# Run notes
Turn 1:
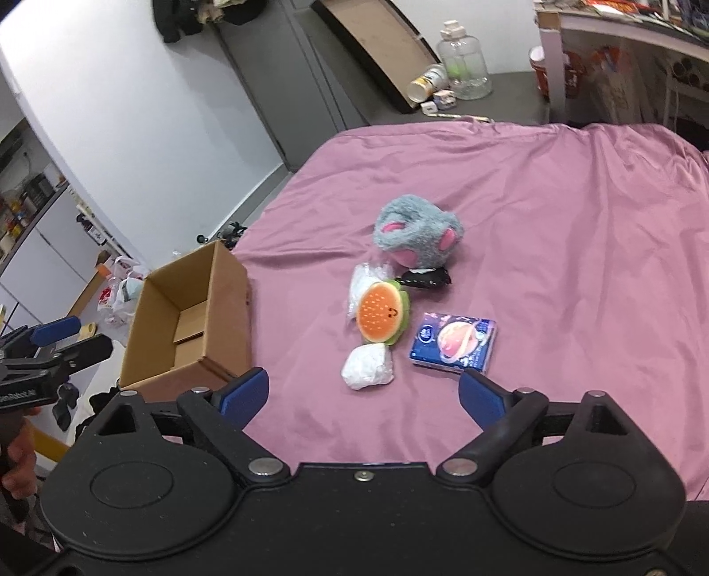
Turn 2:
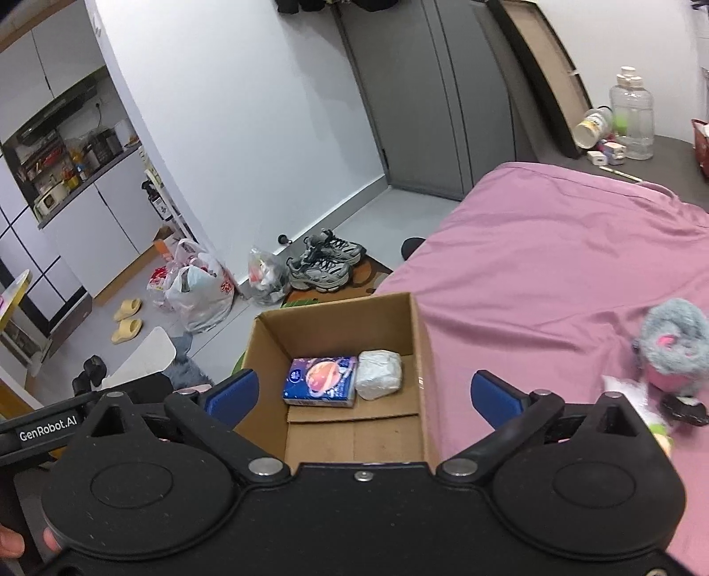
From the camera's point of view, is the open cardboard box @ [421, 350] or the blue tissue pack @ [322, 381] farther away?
Given the blue tissue pack @ [322, 381] and the open cardboard box @ [421, 350], the farther one from the lens is the blue tissue pack.

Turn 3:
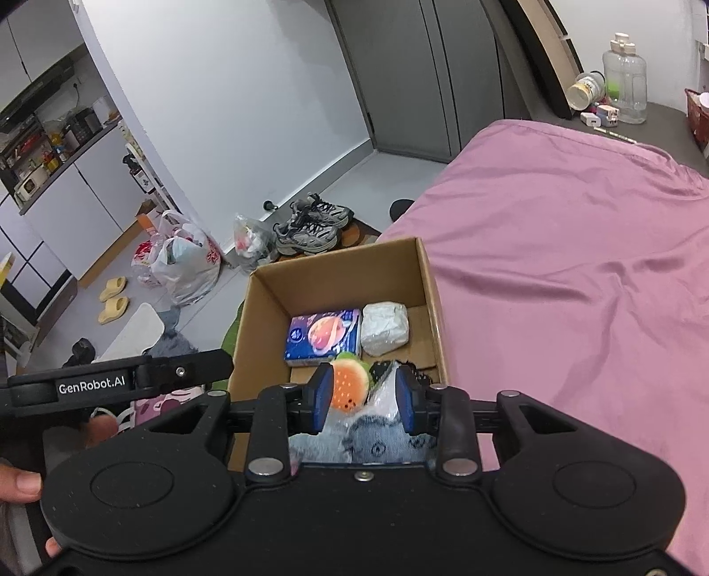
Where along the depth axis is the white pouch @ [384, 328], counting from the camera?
In camera coordinates, the white pouch @ [384, 328] has a depth of 29.2 cm.

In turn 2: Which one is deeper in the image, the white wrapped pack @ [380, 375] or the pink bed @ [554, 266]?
Of the pink bed @ [554, 266] and the white wrapped pack @ [380, 375], the camera is farther from the pink bed.

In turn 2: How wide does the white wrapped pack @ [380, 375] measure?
In reality, the white wrapped pack @ [380, 375] is 4.7 cm wide.

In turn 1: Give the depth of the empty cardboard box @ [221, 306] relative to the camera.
The z-distance from the camera to the empty cardboard box @ [221, 306] is 37.8 cm.

